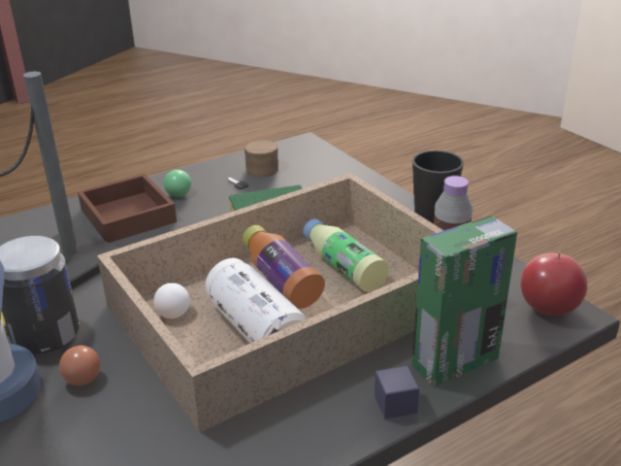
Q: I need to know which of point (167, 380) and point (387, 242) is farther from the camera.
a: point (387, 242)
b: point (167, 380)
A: a
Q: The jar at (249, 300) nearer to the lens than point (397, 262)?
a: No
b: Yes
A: b
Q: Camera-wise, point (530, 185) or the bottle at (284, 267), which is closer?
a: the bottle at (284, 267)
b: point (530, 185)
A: a
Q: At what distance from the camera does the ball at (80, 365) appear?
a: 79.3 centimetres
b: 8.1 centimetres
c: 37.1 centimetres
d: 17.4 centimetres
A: a
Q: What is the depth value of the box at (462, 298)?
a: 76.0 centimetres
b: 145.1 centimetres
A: a
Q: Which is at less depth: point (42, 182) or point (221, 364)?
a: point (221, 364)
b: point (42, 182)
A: a
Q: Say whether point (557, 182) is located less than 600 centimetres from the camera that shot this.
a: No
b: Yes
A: b
